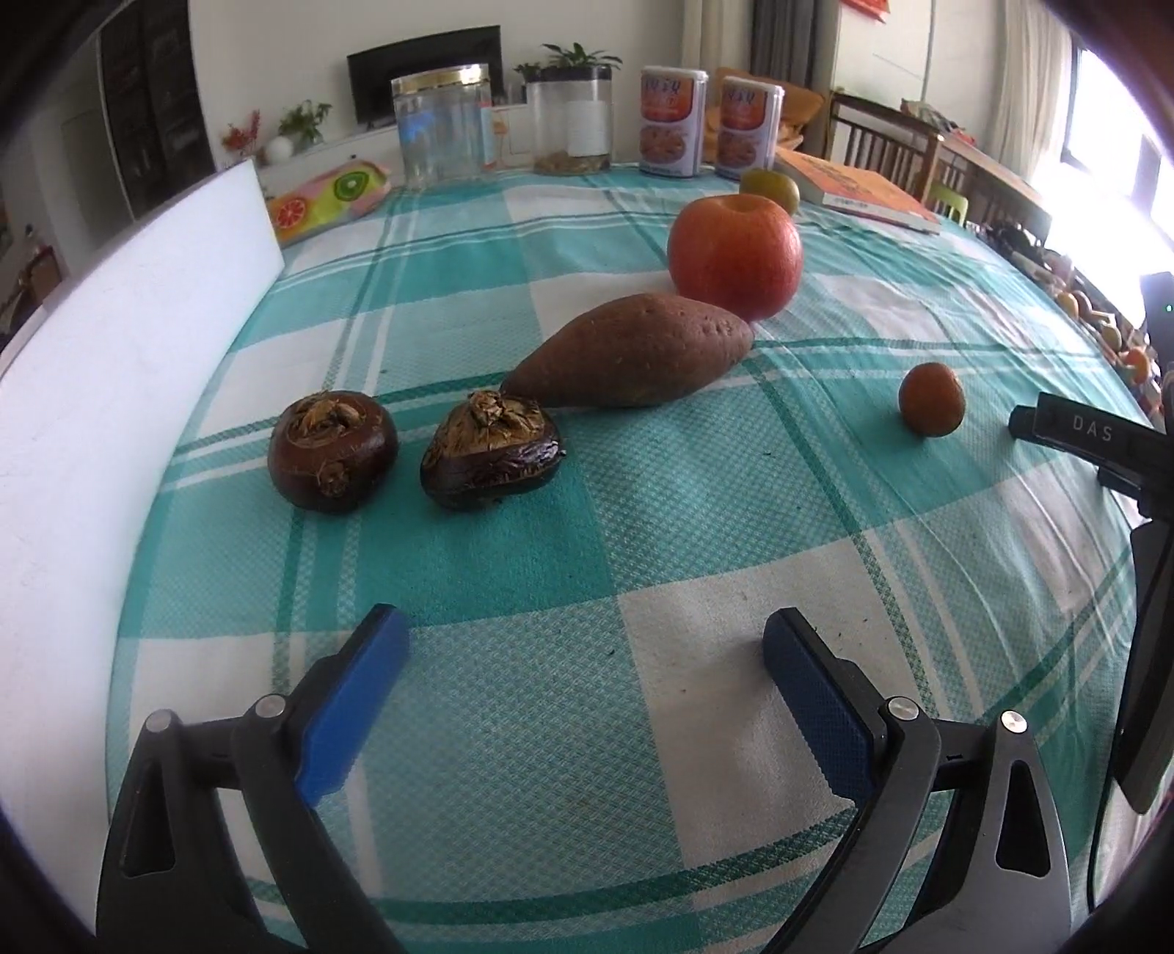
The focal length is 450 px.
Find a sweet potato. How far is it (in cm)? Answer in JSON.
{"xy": [637, 349], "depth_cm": 13.9}
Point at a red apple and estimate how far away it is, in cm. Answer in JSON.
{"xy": [735, 249], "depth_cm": 16.7}
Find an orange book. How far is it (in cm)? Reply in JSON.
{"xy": [825, 183], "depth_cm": 33.9}
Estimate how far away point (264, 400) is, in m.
0.17
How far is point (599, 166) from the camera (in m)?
0.36
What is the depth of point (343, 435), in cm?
12.7
